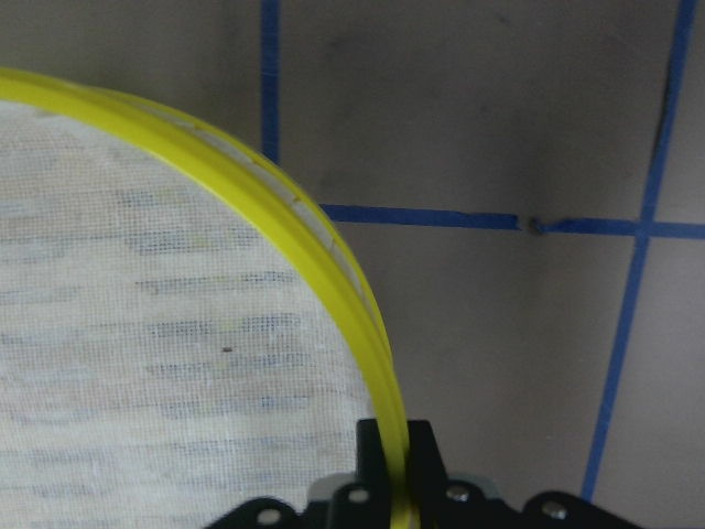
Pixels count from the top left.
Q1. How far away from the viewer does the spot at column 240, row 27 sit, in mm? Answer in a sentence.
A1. In this image, the depth of the spot at column 240, row 27 is roughly 277 millimeters.

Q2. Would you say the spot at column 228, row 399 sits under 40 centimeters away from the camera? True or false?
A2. True

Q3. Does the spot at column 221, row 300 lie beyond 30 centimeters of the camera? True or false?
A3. False

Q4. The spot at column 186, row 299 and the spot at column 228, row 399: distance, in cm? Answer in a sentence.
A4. The distance of the spot at column 186, row 299 from the spot at column 228, row 399 is about 3.8 centimeters.

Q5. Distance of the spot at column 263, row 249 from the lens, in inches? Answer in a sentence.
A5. The camera is separated from the spot at column 263, row 249 by 6.4 inches.

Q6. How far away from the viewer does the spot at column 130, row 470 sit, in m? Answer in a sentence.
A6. The z-distance from the camera to the spot at column 130, row 470 is 0.185 meters.

